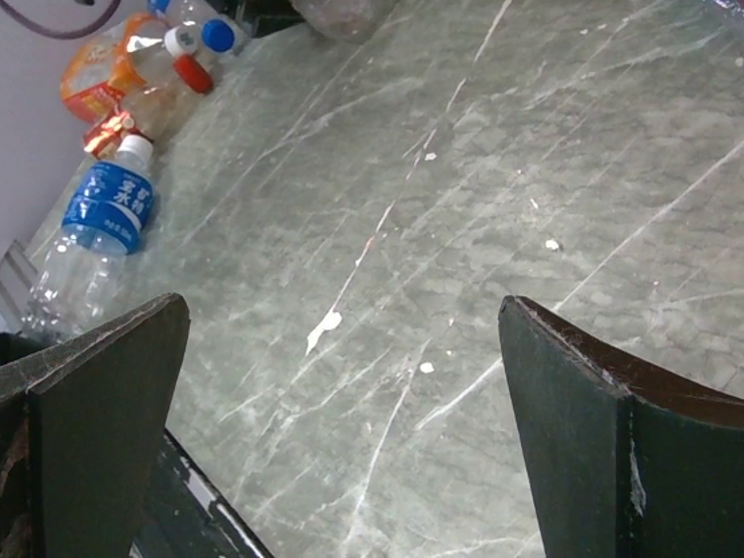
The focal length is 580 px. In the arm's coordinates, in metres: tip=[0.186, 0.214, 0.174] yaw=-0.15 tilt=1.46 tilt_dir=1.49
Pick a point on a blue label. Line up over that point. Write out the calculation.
Blue label: at (112, 200)
Spot straight below the gripper: (562, 436)
Error right in the picture ≈ -0.353 m
Error up in the picture ≈ 0.247 m
Picture right, in the arm's axes = (cos(yaw), sin(yaw)) = (cos(-0.15), sin(-0.15)) = (0.989, -0.149)
Picture up, in the arm's axes = (-sin(yaw), cos(yaw)) = (0.149, 0.989)
Move = error right × picture right + error up × picture up = -0.353 × (0.989, -0.149) + 0.247 × (0.149, 0.989) = (-0.312, 0.297) m
Target = tip + move = (0.186, 0.214) + (-0.312, 0.297) = (-0.126, 0.511) m
Distance to move = √((-0.312)² + 0.297²) = 0.431 m
Lined up before the move (within 0.02 m)? 0.431 ≥ 0.02, so no
